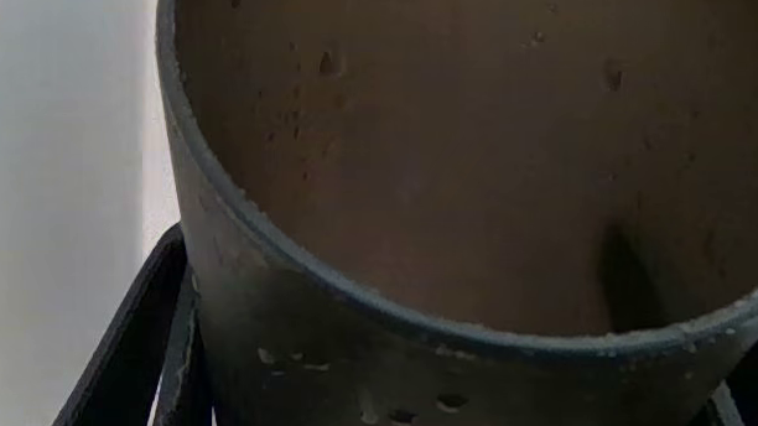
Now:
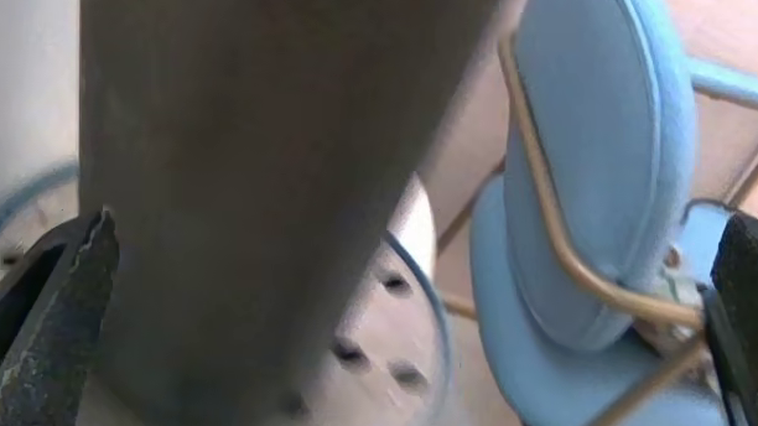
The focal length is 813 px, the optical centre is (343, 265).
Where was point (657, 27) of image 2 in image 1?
hidden
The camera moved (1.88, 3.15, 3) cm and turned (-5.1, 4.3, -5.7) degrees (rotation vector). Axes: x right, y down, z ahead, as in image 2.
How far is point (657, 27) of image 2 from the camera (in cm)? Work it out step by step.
In image 1: hidden, so can't triangulate
Estimated depth ≈ 61.5 cm
